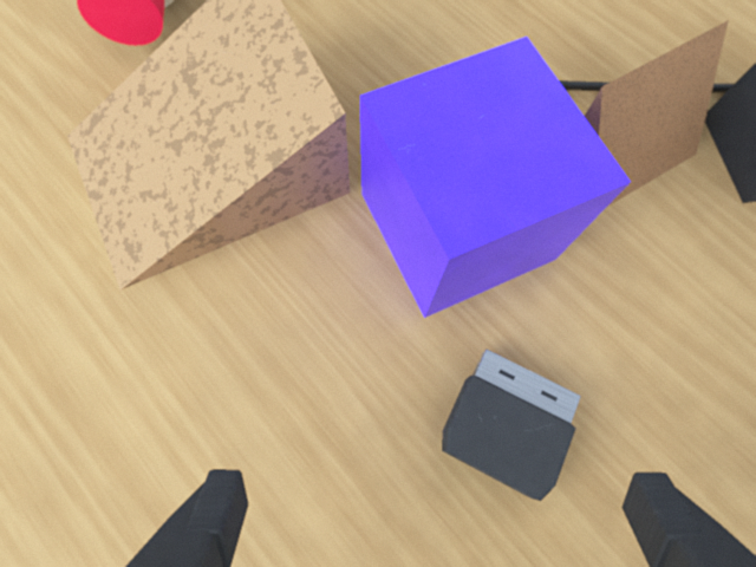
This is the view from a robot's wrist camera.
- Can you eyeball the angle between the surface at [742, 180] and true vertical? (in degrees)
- 0 degrees
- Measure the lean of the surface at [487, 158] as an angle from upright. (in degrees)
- 90 degrees
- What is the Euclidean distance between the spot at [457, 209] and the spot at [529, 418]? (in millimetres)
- 73 millimeters
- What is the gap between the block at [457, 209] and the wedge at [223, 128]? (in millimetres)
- 5 millimeters
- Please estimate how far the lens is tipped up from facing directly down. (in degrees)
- 20 degrees
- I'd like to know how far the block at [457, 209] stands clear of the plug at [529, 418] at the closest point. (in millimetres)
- 20 millimeters
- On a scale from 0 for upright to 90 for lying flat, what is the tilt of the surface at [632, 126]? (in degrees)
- 30 degrees
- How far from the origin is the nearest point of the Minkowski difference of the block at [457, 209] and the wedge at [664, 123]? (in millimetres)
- 20 millimeters
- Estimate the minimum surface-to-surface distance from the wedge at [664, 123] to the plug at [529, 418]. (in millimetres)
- 71 millimeters
